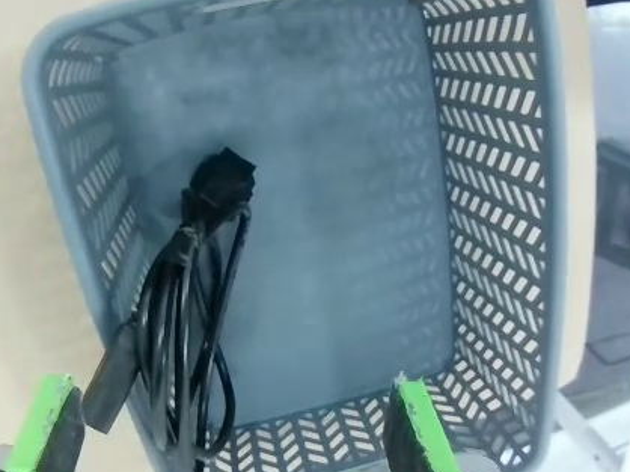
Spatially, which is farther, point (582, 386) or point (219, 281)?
point (582, 386)

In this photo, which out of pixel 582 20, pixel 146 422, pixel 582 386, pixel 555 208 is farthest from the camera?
pixel 582 386

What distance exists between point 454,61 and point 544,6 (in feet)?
0.30

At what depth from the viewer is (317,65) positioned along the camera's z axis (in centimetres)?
32.1

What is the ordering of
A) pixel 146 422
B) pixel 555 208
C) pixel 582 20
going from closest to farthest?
pixel 146 422, pixel 555 208, pixel 582 20

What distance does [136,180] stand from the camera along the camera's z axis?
31.7cm

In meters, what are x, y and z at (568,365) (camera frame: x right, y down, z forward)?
(0.231, 0.116, 0.450)

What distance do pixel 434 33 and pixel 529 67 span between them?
0.09m

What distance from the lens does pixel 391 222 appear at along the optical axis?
365mm

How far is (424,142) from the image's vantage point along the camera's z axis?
1.150 feet

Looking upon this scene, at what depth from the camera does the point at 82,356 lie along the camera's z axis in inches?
13.92

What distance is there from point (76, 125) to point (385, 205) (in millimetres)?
206

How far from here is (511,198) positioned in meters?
0.29

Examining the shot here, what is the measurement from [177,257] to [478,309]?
0.22 metres

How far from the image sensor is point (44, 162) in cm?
19.1

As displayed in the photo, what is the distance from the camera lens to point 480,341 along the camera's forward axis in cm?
36.4

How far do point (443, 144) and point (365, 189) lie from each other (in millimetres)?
60

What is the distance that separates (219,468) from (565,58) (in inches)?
15.13

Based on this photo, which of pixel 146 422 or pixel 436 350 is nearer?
pixel 146 422

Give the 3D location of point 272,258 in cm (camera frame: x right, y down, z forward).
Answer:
(-2.8, 1.5, 35.5)

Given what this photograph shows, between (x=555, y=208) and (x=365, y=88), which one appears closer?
(x=555, y=208)

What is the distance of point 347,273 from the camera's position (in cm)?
37.1

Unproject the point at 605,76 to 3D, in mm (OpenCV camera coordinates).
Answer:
(793, -430, 1303)
